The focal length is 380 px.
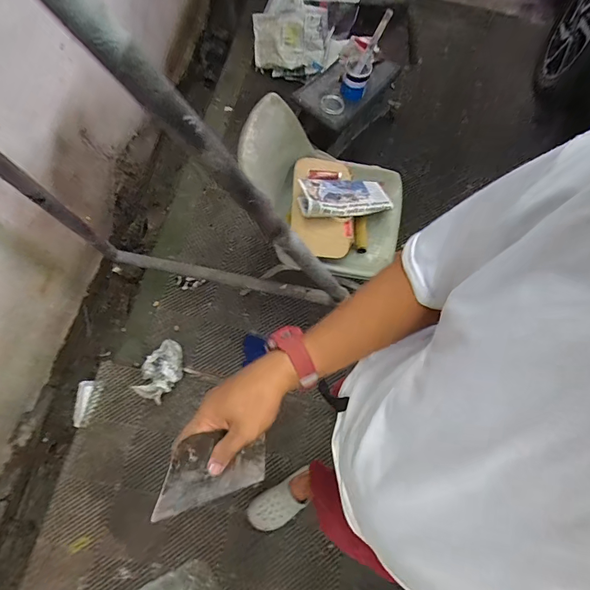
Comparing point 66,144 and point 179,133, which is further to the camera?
point 66,144

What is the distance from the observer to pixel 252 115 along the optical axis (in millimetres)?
1125

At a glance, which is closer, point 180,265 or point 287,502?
point 287,502

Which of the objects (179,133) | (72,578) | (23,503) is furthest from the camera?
(23,503)

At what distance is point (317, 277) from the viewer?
1050 mm

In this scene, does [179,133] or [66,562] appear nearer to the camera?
[179,133]

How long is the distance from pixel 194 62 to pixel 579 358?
242.3cm

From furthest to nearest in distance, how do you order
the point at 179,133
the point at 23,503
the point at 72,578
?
1. the point at 23,503
2. the point at 72,578
3. the point at 179,133

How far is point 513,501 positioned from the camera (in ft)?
0.804

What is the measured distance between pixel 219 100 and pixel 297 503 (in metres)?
1.817

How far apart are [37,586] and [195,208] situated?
1442 mm

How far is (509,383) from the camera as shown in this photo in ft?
0.811

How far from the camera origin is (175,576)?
40.8cm

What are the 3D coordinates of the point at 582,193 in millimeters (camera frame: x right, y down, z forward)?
(168, -59, 222)

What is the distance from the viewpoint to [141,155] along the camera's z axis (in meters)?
1.743

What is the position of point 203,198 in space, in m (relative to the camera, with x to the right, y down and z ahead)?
(-0.386, -0.409, 1.611)

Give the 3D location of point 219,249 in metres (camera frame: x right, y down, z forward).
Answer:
(-0.338, -0.203, 1.714)

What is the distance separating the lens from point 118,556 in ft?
4.172

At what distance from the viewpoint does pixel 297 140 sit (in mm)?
1299

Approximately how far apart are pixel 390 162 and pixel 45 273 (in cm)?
166.6

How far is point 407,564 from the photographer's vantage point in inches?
15.08

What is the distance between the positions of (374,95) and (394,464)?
5.199 feet

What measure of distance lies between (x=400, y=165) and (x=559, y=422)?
2019 millimetres
